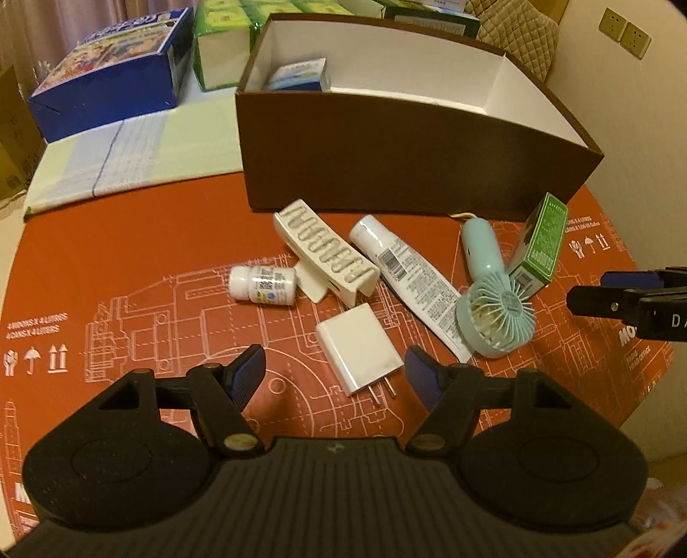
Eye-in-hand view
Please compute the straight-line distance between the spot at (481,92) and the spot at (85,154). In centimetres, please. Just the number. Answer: 57.3
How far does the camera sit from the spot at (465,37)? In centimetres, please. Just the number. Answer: 32.5
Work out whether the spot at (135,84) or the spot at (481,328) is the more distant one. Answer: spot at (135,84)
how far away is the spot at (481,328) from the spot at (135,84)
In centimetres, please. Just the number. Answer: 46.7
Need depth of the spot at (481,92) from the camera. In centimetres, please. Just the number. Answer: 40.3
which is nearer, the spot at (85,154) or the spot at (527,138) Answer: spot at (527,138)
